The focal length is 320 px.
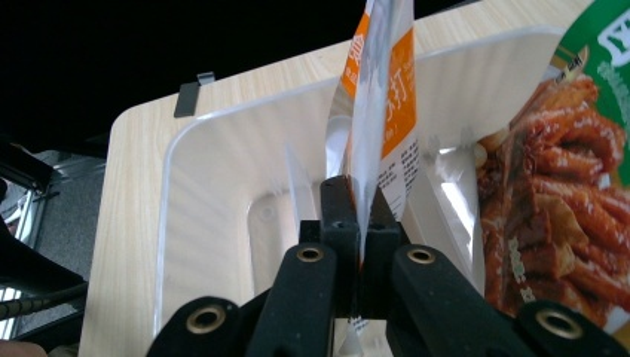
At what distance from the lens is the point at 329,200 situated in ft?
0.299

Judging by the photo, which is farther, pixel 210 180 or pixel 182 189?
pixel 210 180

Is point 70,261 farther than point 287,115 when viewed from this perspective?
Yes

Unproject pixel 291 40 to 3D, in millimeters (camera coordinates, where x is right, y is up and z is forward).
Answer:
(-57, 344, 806)

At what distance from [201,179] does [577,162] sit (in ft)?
0.651

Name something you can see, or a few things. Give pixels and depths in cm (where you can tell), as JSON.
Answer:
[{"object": "clear plastic tray", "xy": [223, 171]}, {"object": "green snack bag", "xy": [565, 179], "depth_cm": 14.7}, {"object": "orange-and-white snack packet", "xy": [382, 95]}]

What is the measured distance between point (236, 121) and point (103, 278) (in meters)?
0.178

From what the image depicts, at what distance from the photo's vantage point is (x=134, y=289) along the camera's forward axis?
24.8cm

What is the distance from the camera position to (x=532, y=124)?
17.8 centimetres

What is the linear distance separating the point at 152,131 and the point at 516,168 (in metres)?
0.314

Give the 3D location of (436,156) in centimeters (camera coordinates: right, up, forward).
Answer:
(9.6, 1.7, 25.5)

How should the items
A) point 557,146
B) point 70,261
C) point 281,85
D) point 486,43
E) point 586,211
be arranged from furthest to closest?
point 70,261 → point 281,85 → point 486,43 → point 557,146 → point 586,211

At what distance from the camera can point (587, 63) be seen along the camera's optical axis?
153 mm

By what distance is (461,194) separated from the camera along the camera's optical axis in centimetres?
23.7

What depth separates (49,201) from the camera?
3.711 feet

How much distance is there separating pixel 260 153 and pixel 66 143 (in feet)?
3.530

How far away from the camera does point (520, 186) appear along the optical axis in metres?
0.176

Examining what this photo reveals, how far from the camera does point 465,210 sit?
0.231 m
